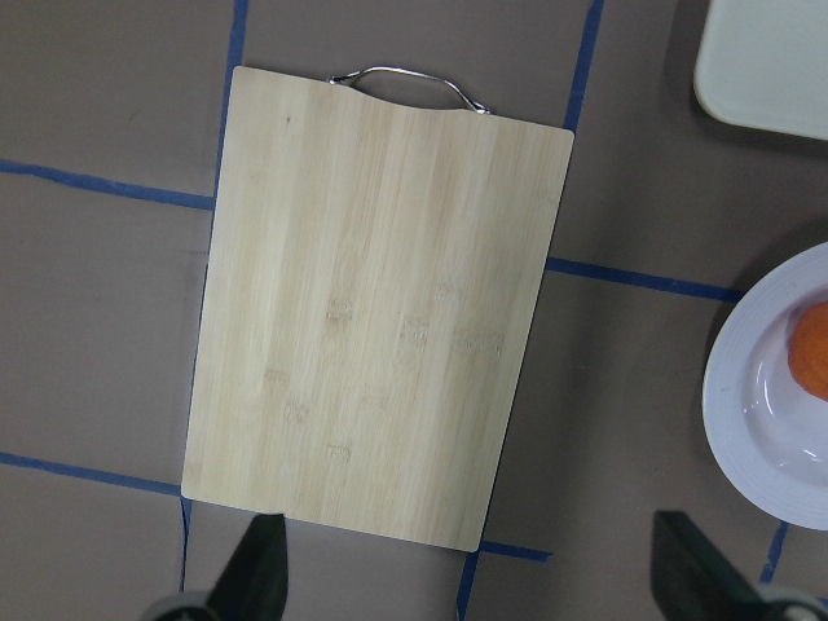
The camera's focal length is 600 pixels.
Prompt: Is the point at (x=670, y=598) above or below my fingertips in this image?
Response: Below

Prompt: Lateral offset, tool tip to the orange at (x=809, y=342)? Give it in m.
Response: Right by 0.252 meters

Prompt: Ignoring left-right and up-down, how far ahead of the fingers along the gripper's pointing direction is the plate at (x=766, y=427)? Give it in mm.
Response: Approximately 290 millimeters

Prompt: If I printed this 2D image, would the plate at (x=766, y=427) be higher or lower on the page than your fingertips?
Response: Higher

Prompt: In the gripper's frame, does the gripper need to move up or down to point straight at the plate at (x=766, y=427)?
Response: Down

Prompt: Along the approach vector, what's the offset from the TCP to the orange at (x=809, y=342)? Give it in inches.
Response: Approximately 9.9 inches

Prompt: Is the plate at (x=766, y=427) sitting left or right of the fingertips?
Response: Right

